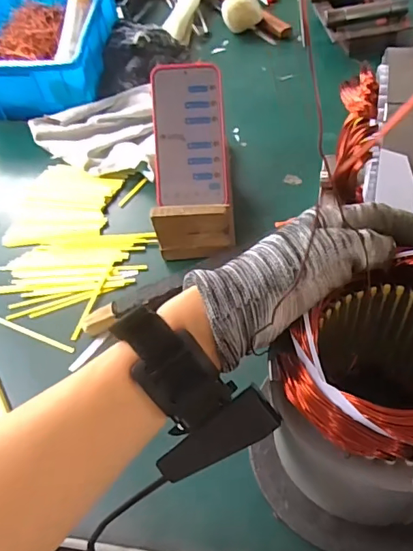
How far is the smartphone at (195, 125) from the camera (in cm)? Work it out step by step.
Edges: (186, 63), (192, 206)
True span across the view ~ 16.6 cm
Span in pixels = sqrt((192 - 186)**2 + (206 - 63)**2) = 143 px
Focal length ~ 470 px
Distance = focal length * true span / span in pixels = 470 * 16.6 / 143 = 54.6 cm
